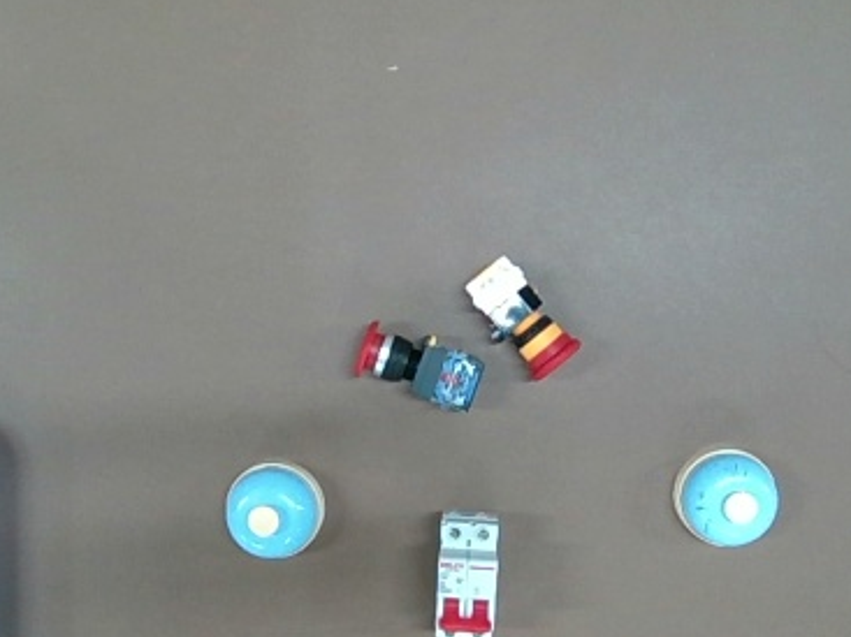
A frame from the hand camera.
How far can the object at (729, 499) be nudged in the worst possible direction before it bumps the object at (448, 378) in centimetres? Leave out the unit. 14
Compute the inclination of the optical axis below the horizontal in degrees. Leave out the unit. 87
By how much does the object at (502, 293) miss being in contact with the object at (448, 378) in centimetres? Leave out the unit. 2
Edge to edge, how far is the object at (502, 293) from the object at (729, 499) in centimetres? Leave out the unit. 11
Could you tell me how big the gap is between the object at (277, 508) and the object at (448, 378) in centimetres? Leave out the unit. 7
